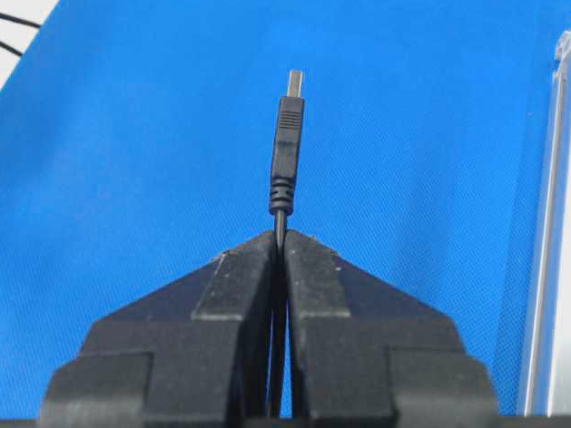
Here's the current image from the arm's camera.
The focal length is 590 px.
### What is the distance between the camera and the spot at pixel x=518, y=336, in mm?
221 mm

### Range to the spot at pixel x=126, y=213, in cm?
25.3 cm

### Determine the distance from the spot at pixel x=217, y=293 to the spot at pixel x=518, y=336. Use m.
0.162 m

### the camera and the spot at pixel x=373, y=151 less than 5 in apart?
No

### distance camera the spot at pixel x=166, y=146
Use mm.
268 mm

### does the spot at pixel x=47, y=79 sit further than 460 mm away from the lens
No

